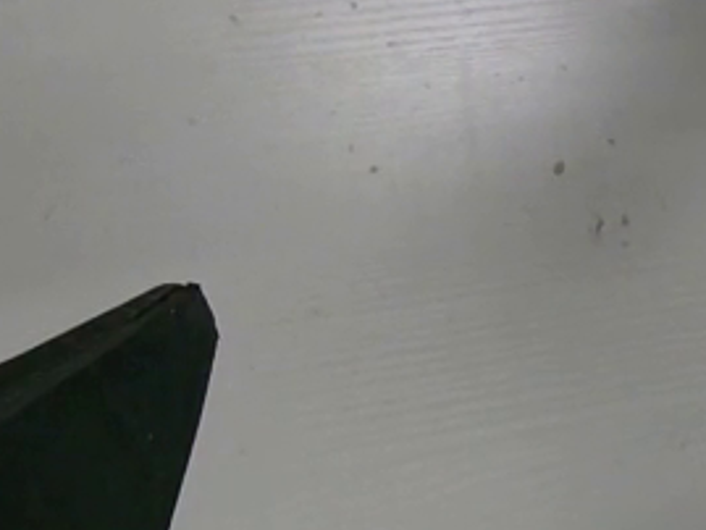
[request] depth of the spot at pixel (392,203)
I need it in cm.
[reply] Approx. 38.0 cm.
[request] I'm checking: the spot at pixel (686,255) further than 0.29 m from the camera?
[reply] Yep.
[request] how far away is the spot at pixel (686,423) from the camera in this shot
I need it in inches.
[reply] Approx. 15.0 in.
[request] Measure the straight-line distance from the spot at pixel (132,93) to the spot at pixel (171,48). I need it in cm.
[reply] Approx. 2.1 cm.
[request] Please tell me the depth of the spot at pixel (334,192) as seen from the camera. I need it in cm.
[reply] Approx. 37.9 cm.
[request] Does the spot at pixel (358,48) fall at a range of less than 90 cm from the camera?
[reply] Yep.
